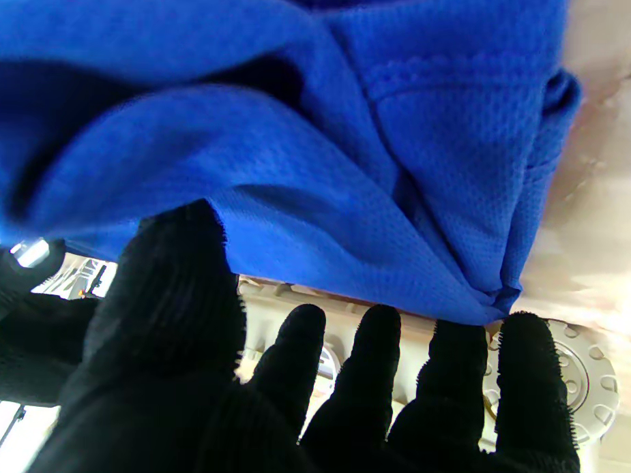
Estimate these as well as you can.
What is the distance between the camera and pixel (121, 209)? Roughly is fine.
Roughly 0.07 meters
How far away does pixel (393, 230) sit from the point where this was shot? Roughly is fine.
Roughly 0.08 meters
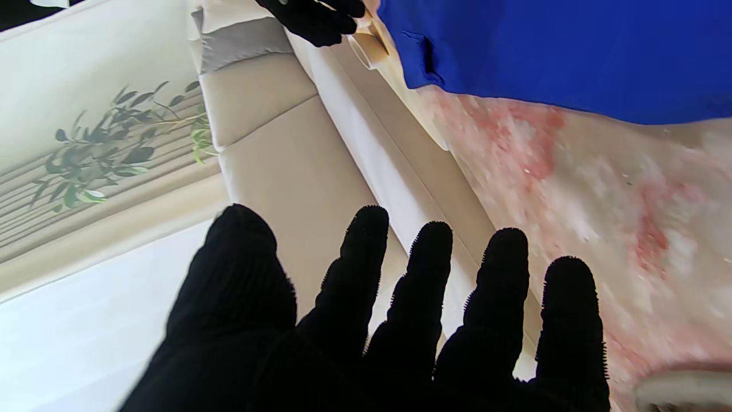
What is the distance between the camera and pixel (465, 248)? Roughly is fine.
Roughly 0.46 meters
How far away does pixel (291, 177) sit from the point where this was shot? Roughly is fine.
Roughly 0.53 meters
